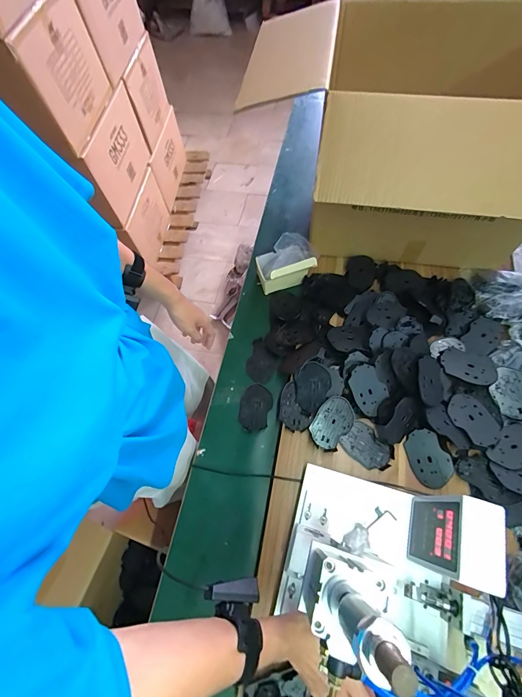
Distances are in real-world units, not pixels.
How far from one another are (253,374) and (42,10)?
1.247 m

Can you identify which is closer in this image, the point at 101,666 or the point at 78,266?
the point at 101,666

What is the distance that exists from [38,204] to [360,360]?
622 millimetres

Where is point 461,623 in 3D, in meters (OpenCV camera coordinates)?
(0.302, 0.415, 0.482)

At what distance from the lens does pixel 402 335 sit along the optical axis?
733mm

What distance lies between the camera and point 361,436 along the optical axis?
26.97 inches

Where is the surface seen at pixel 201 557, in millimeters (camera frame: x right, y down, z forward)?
(-116, 409, 623)

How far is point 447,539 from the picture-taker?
46.5cm

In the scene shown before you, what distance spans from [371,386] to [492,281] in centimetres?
45.5

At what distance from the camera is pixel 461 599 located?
0.496 m

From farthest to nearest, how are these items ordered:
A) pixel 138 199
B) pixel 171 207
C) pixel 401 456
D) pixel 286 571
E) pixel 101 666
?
pixel 171 207 > pixel 138 199 > pixel 401 456 > pixel 286 571 > pixel 101 666

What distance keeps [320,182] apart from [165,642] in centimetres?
68.4

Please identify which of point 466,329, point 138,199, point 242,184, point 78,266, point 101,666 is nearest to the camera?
point 101,666

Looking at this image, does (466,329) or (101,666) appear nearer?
(101,666)

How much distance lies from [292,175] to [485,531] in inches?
44.70

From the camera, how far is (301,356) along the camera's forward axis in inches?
30.34

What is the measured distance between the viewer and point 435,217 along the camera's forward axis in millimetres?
733

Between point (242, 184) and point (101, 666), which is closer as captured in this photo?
point (101, 666)

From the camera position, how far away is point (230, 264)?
1874 millimetres

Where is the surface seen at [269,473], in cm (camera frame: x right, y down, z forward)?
(1.7, 26.3, 66.8)

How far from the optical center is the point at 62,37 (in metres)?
1.021

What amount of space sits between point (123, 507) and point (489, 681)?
57.0 centimetres

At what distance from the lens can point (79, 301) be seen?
0.337 m
